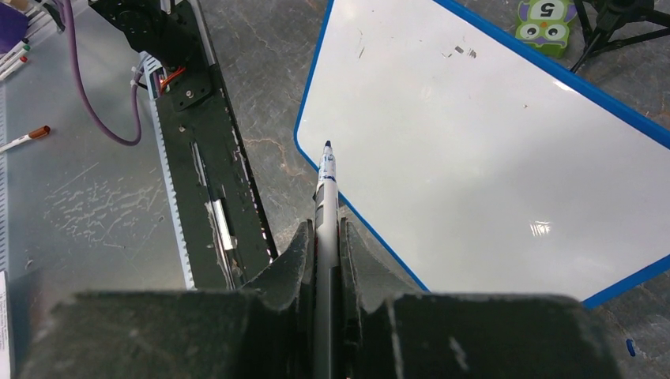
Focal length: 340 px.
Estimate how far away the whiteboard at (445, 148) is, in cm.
24.8
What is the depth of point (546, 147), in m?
0.208
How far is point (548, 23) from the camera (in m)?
0.341
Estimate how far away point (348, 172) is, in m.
0.340
